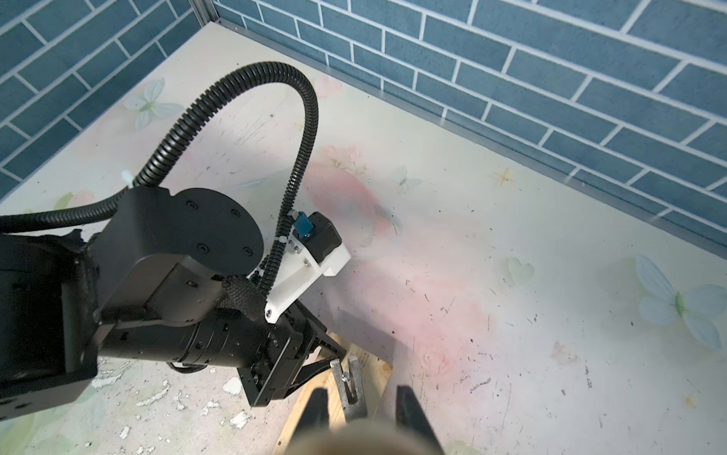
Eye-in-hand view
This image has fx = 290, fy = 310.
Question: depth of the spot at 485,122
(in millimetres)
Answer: 486 millimetres

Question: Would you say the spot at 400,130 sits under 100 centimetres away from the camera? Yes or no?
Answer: yes

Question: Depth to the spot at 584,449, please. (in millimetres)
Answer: 316 millimetres

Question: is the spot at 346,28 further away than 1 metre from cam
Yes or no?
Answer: no

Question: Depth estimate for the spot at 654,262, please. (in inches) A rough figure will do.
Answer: 16 inches

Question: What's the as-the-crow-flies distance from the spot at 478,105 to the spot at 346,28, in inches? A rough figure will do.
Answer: 10 inches

